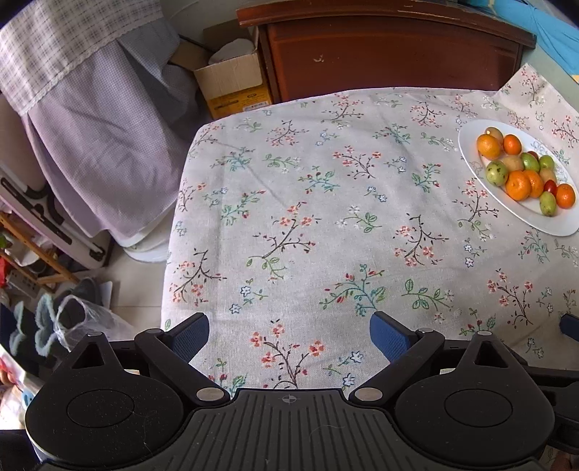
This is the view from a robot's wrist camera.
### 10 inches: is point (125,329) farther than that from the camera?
yes

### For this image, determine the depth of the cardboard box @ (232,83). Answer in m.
0.439

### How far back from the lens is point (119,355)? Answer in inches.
3.1

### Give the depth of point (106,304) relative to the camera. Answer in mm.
613

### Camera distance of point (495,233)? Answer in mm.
213

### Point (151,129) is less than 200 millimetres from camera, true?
no

